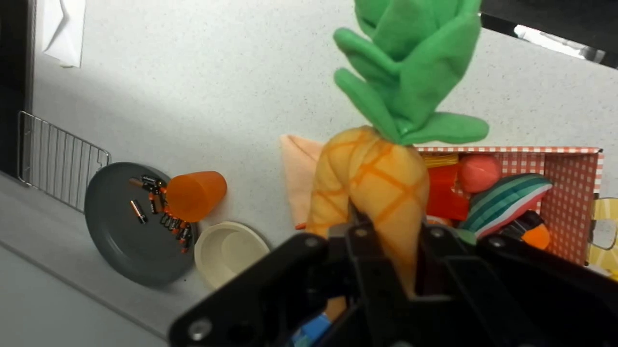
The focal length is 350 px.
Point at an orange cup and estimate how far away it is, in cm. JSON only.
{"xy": [198, 188], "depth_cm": 55.6}
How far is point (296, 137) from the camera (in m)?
0.560
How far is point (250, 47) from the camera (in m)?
0.547
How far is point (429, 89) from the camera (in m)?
0.132
